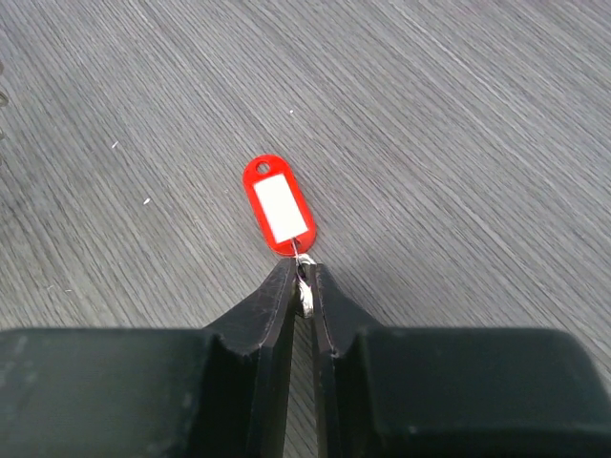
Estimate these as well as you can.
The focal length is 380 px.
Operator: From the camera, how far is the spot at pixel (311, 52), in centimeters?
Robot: Maybe 18.7 cm.
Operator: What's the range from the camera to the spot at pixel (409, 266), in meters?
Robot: 0.155 m or so.
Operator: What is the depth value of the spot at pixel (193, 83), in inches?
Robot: Approximately 7.3 in.
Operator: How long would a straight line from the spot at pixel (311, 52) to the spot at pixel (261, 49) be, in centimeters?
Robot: About 2.6 cm, straight-line.
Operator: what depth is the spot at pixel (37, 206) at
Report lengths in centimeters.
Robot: Roughly 16.9 cm.
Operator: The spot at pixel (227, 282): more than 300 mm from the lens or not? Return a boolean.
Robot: False
